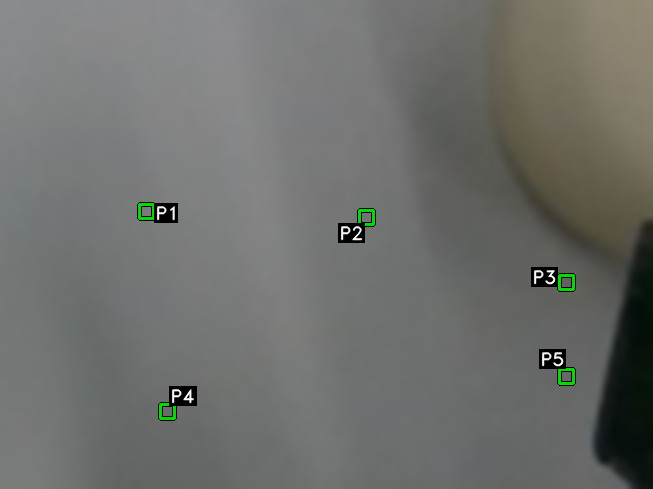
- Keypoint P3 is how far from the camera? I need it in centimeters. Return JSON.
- {"value_cm": 18.8}
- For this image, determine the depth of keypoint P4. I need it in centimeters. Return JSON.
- {"value_cm": 17.5}
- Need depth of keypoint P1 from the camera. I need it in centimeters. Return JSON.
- {"value_cm": 17.3}
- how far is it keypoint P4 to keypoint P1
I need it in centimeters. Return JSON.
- {"value_cm": 3.2}
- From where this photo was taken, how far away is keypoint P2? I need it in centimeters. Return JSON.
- {"value_cm": 18.1}
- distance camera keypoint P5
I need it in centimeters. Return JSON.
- {"value_cm": 18.9}
